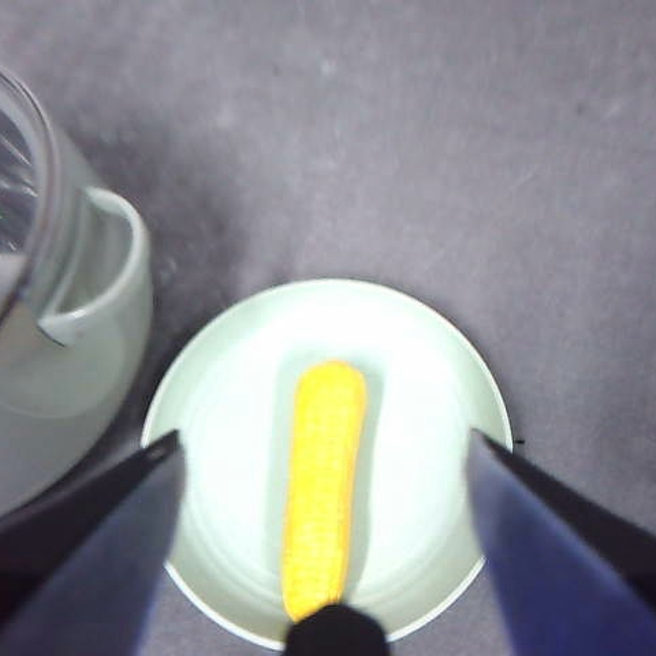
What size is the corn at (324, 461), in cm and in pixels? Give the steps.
Actual size: about 12.6 cm
Edge pixels: (309, 614), (334, 361)
Size in the image = sqrt((334 - 309)^2 + (614 - 361)^2) = 254 px
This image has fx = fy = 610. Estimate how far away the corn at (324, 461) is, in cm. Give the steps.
Distance = focal length * actual size / size in the image = 610 * 12.6 / 254 = 30.3 cm
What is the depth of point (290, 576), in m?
0.297
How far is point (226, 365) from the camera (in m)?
0.372
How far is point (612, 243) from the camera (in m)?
0.392
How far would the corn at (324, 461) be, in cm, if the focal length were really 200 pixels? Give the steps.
Distance = focal length * actual size / size in the image = 200 * 12.6 / 254 = 9.9 cm
